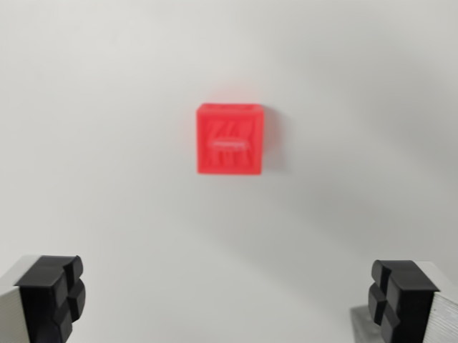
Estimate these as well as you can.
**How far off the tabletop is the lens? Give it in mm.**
About 342 millimetres

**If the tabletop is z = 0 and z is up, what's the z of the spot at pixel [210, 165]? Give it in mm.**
About 54 millimetres

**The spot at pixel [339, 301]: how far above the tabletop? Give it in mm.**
About 0 millimetres

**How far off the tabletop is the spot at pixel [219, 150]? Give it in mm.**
About 54 millimetres

